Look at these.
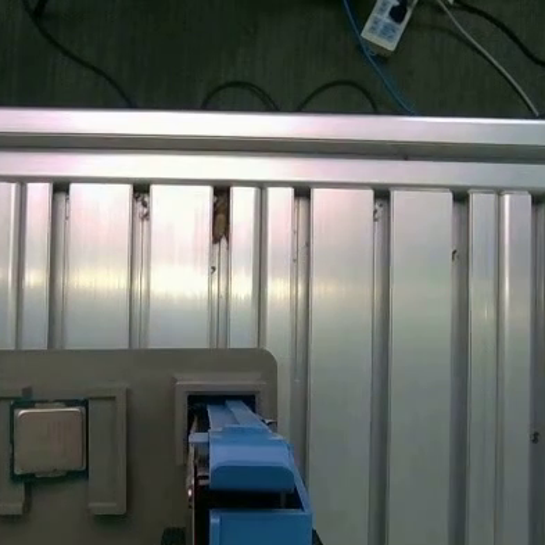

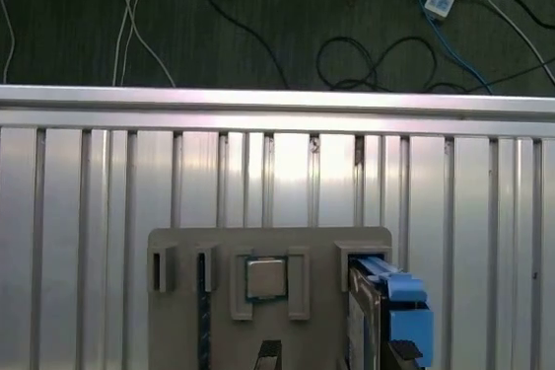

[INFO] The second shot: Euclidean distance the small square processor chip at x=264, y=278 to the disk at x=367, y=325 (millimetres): 128
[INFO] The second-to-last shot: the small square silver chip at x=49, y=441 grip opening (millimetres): 32
